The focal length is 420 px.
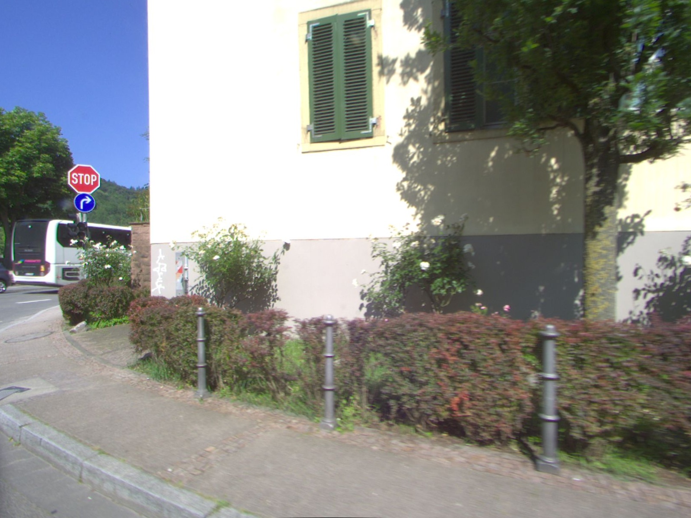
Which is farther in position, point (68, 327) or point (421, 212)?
point (68, 327)

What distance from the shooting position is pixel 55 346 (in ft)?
24.3

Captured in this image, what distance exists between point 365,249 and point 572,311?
292 centimetres

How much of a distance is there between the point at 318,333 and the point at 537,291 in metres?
3.22

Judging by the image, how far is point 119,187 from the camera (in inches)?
547

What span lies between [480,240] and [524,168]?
1081mm

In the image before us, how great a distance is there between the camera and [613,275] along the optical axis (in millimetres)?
4067

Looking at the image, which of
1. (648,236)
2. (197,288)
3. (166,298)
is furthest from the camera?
(197,288)

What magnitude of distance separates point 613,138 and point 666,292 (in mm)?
2524

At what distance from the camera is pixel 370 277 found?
6.44 m

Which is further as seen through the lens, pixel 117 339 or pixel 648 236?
pixel 117 339

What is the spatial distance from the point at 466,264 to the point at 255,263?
3.15 m

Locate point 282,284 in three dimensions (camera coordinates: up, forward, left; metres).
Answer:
(-0.40, 6.89, 1.04)

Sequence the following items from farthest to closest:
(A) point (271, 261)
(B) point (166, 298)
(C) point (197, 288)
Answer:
(C) point (197, 288)
(A) point (271, 261)
(B) point (166, 298)

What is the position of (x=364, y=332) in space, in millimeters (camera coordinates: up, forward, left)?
(-1004, 6014, -258)

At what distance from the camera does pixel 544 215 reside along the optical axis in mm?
5831

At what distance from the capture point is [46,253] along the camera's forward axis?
19.3 m

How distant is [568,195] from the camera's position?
5736mm

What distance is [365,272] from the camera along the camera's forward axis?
6484mm

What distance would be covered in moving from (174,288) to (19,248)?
55.9ft

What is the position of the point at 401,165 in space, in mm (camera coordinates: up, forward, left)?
(1329, 6350, -831)

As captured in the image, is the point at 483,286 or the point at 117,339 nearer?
the point at 483,286

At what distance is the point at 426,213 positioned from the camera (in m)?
6.26
